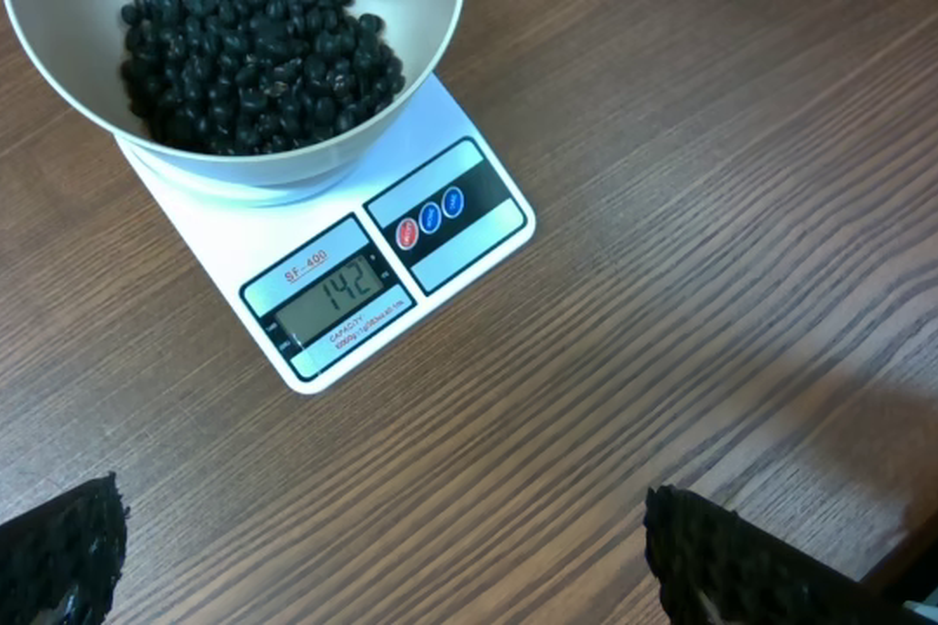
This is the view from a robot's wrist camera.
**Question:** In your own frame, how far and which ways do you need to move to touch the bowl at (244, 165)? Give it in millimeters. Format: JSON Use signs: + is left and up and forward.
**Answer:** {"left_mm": 53, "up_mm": 33, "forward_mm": 126}

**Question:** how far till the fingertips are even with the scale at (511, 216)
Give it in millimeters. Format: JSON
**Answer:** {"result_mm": 210}

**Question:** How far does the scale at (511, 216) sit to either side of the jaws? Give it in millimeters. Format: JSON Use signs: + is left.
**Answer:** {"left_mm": -57}

